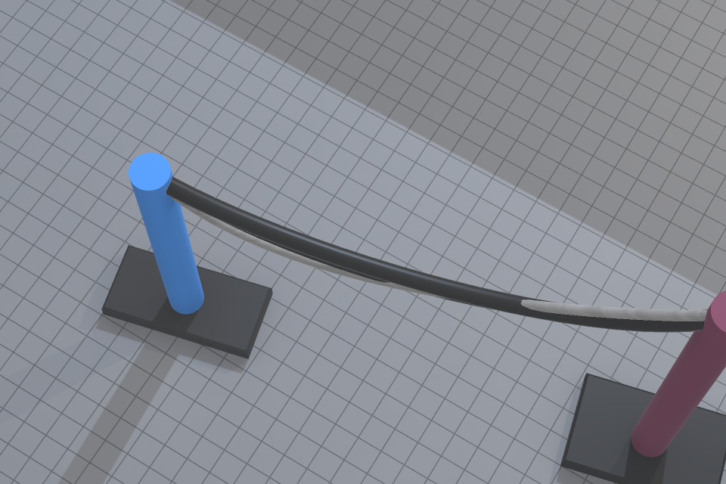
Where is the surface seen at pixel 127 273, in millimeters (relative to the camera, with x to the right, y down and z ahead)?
(-179, 24, 1117)

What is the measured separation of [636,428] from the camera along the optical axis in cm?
104.8

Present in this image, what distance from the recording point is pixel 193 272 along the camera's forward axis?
1048 millimetres

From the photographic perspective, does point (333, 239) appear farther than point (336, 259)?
Yes

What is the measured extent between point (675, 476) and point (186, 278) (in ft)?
1.244

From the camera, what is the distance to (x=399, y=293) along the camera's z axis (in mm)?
1128

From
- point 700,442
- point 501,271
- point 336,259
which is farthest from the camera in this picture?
point 501,271

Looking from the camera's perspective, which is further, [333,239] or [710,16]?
[710,16]

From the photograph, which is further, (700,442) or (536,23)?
(536,23)

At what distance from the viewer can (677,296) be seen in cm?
112.7

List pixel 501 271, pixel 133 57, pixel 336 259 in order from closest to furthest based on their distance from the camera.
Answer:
pixel 336 259
pixel 501 271
pixel 133 57

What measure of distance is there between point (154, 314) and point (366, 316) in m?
0.160

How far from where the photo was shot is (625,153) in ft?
3.859

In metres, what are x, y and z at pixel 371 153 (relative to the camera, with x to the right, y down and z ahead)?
(0.007, -0.071, 1.176)

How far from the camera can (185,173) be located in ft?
3.831

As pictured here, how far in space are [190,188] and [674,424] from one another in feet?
1.179

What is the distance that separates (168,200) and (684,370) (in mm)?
339

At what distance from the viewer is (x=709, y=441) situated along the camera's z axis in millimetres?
1067

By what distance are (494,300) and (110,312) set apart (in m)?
0.333

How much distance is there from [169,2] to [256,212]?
209 millimetres

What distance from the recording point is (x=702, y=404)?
109.3cm

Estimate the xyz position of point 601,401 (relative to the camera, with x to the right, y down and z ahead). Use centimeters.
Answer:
(17.5, 11.8, 107.8)

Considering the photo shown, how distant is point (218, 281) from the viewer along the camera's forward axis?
1.115 meters
